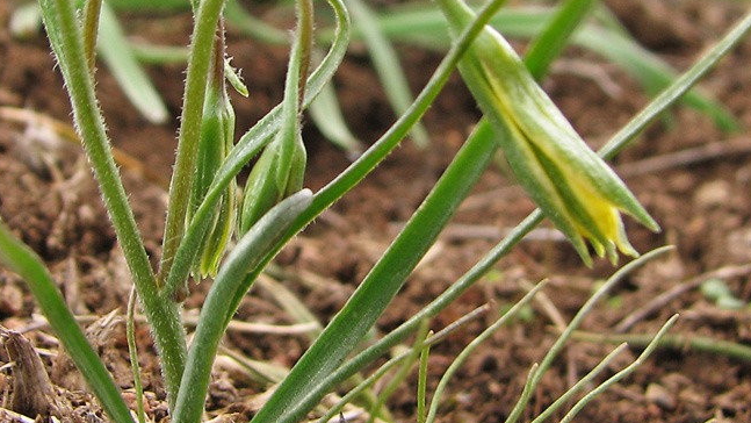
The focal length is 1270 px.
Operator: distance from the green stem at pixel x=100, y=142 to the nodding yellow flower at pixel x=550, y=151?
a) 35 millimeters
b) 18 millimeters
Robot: a) 35 millimeters
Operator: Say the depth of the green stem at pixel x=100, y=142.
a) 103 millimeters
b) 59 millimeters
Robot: a) 103 millimeters
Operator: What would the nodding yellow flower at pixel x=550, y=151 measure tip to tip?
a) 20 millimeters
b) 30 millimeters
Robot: a) 20 millimeters
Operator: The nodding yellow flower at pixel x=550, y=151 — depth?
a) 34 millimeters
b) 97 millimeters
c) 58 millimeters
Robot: b) 97 millimeters
